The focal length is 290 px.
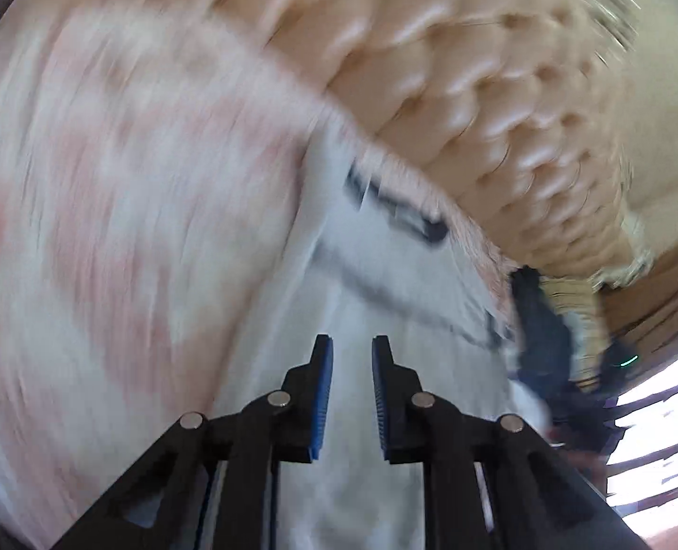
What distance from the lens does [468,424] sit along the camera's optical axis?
0.219 feet

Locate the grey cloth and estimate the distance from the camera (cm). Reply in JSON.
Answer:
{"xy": [377, 270], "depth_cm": 22.0}

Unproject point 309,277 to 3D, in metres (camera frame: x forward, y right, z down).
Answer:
(0.178, -0.018, 0.001)

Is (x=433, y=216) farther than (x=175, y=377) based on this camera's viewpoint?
Yes

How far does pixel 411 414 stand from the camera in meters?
0.07

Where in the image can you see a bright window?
[669,411]

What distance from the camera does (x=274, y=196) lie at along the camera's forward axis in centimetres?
19.2

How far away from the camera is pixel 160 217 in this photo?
135 mm

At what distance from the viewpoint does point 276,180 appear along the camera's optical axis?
0.20m

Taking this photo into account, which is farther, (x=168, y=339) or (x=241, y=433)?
(x=168, y=339)

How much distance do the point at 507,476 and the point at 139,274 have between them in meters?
0.16

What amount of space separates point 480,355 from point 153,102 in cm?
36.4

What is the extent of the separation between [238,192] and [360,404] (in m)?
0.15

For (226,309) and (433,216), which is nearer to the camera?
(226,309)

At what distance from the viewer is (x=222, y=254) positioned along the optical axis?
15.3cm

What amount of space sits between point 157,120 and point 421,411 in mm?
228

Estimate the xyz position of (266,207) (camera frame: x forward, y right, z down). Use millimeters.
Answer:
(185, -48, -45)

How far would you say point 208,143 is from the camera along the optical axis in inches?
6.91

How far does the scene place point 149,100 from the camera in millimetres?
157
